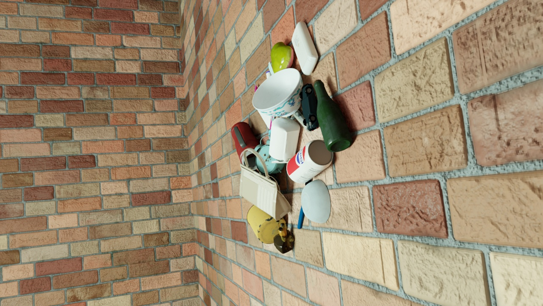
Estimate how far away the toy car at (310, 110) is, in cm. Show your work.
Opposite edges: (307, 83), (311, 130)
Actual size across the line of sight ≈ 11.3 cm
Size in the image = sqrt((311 - 307)^2 + (130 - 83)^2) = 47 px
Focal length ≈ 390 px
Depth = focal length * actual size / size in the image = 390 * 11.3 / 47 = 93.8 cm
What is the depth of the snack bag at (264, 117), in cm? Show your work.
Opposite edges: (255, 85), (270, 129)
Actual size across the line of sight ≈ 15.5 cm
Size in the image = sqrt((270 - 255)^2 + (129 - 85)^2) = 46 px
Depth = focal length * actual size / size in the image = 390 * 15.5 / 46 = 131.4 cm
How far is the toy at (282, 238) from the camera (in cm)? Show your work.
Opposite edges: (276, 220), (292, 249)
Actual size across the line of sight ≈ 9.4 cm
Size in the image = sqrt((292 - 276)^2 + (249 - 220)^2) = 33 px
Depth = focal length * actual size / size in the image = 390 * 9.4 / 33 = 111.1 cm
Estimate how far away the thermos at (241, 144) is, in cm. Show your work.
Opposite edges: (240, 121), (255, 169)
Actual size across the line of sight ≈ 17.3 cm
Size in the image = sqrt((255 - 240)^2 + (169 - 121)^2) = 50 px
Depth = focal length * actual size / size in the image = 390 * 17.3 / 50 = 134.9 cm
